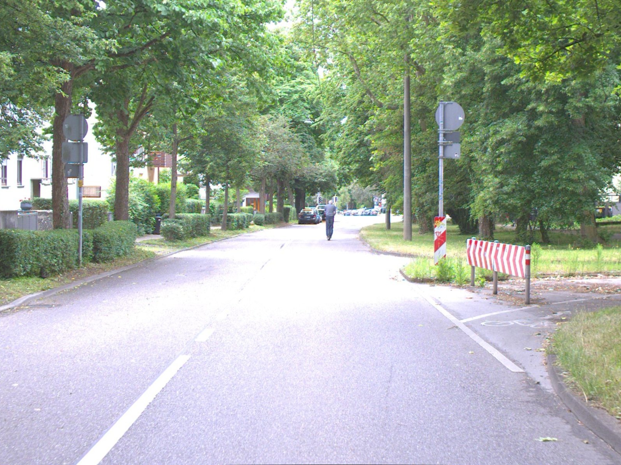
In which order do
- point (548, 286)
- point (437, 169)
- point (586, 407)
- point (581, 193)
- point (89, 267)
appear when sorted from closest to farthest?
point (586, 407)
point (548, 286)
point (89, 267)
point (581, 193)
point (437, 169)

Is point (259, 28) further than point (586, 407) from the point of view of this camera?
Yes

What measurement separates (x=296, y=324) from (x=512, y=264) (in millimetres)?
7107

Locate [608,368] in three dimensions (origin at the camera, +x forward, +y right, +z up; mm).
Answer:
(10804, 2426, -1103)

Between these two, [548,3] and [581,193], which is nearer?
[548,3]

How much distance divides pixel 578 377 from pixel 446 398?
3.92 ft

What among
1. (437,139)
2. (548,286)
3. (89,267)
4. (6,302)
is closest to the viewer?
(6,302)

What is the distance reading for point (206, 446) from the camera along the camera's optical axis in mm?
8638

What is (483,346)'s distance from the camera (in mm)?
14772

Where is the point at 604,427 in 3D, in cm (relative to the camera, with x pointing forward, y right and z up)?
(914, 202, -134)

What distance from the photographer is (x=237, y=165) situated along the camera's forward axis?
7379 centimetres

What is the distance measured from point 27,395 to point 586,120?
35365 mm

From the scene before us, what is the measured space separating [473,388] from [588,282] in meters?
15.7

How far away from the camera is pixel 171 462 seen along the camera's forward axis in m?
7.95

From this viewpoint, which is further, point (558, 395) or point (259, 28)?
point (259, 28)

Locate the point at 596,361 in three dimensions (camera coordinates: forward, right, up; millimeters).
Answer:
(11113, 2394, -1074)

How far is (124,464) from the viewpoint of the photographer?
7.85 meters

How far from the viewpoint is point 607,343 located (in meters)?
12.8

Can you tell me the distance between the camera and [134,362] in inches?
506

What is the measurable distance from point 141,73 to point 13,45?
1353 cm

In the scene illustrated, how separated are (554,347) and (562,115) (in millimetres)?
26220

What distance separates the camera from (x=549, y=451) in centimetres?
847

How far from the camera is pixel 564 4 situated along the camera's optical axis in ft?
78.1
